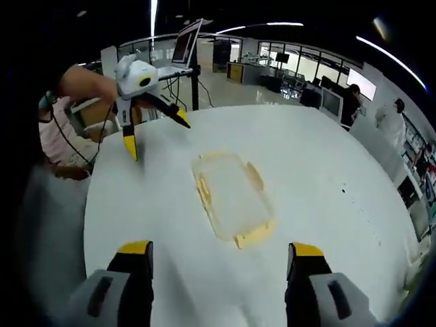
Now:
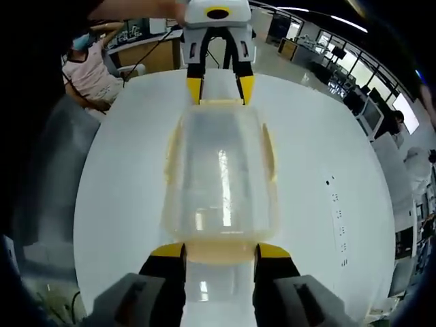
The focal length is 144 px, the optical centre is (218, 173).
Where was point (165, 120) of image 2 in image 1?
[170, 189]
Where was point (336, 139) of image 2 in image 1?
[329, 147]
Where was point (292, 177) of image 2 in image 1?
[320, 203]
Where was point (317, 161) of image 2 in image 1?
[328, 176]
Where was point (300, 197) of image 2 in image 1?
[333, 216]
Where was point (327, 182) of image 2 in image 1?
[343, 191]
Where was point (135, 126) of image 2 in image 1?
[133, 204]
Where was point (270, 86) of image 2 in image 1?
[254, 117]
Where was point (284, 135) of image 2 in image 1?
[294, 165]
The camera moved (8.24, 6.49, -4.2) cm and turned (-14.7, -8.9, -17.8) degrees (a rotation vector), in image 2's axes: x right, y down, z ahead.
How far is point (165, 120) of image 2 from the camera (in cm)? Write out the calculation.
Same point in image 1: (170, 189)
Lens distortion: too large to triangulate
Depth ≈ 30.5 cm
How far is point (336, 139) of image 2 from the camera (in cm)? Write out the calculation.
Same point in image 1: (329, 147)
Lens distortion: too large to triangulate
Depth ≈ 36.2 cm
